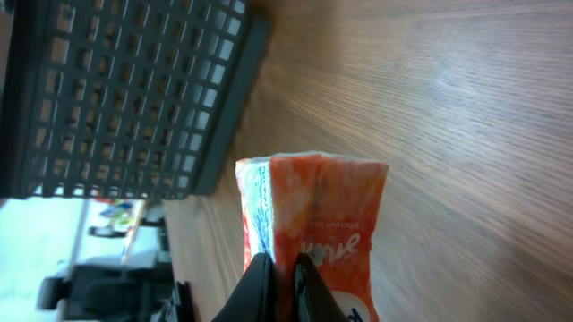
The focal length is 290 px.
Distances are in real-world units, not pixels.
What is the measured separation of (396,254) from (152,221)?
7.465ft

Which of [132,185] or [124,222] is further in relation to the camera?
[124,222]

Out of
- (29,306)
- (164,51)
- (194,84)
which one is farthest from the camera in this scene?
(29,306)

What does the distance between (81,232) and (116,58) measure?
8.859ft

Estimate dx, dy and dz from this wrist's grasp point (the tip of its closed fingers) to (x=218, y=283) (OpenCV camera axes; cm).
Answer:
(-8.8, 13.2, 29.9)

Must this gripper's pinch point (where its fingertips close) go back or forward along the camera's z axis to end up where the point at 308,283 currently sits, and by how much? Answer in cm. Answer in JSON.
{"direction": "back", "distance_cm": 2.4}

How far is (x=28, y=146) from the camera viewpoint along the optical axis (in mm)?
341

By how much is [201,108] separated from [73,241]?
9.096 feet

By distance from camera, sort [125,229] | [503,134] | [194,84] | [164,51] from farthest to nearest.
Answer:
[125,229]
[194,84]
[164,51]
[503,134]

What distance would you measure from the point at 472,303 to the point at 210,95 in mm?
382

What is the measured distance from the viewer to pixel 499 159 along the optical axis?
0.143m

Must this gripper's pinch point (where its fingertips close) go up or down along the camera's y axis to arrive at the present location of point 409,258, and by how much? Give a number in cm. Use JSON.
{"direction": "down", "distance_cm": 2.4}

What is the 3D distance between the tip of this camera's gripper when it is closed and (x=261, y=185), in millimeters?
28

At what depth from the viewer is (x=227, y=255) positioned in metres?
0.385

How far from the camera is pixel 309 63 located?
1.022ft

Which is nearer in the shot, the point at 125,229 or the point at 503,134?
the point at 503,134

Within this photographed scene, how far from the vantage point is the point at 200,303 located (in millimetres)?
435

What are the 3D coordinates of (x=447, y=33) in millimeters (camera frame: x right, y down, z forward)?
(103, -80, 181)

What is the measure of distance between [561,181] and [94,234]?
2.668 m

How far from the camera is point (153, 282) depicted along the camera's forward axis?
93.15 inches

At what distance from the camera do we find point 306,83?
1.007 ft

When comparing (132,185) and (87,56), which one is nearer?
(87,56)

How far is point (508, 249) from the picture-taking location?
132mm

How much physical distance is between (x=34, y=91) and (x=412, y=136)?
38.6 cm

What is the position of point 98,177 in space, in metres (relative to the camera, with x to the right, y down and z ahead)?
(-0.256, 0.024, 0.399)

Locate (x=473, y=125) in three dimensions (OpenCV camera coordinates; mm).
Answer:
(103, -19, 157)

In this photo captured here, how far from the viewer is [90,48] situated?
327 mm
